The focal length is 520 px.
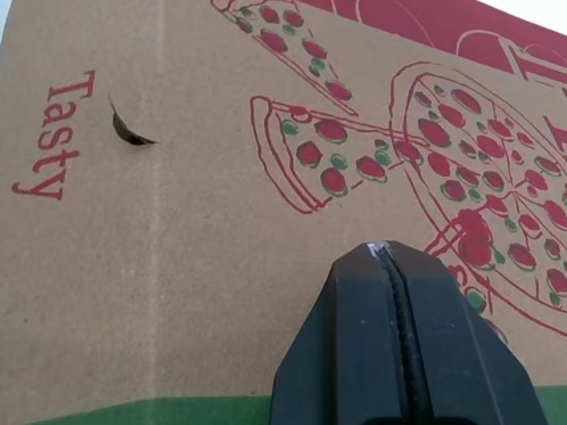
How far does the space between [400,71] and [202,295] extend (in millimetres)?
102

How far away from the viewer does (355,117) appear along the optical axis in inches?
5.43

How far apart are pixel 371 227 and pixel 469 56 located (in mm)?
103

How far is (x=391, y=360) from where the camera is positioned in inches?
2.53

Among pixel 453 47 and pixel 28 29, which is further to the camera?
pixel 453 47

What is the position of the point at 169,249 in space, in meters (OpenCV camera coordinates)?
(-0.020, 0.006, 0.095)

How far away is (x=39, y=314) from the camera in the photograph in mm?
91

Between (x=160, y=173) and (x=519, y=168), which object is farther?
(x=519, y=168)

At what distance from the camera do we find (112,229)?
9.8cm

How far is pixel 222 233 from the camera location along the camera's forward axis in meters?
0.101

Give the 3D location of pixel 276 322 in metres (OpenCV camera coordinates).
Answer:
(-0.001, 0.020, 0.095)

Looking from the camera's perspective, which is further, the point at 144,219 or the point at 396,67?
the point at 396,67

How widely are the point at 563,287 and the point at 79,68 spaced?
134mm

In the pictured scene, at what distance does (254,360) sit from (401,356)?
31 millimetres

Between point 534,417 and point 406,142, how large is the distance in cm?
9.3

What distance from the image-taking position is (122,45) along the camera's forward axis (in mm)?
126

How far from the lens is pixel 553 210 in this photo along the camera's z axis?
15.3 centimetres

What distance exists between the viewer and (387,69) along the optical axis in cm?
15.7

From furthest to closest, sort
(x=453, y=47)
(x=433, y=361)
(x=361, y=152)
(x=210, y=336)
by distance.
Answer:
(x=453, y=47) > (x=361, y=152) > (x=210, y=336) > (x=433, y=361)

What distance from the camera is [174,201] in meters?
0.101

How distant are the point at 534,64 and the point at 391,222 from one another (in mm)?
131

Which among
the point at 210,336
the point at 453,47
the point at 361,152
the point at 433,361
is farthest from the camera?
the point at 453,47

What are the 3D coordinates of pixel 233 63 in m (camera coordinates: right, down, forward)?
(-0.012, -0.037, 0.130)
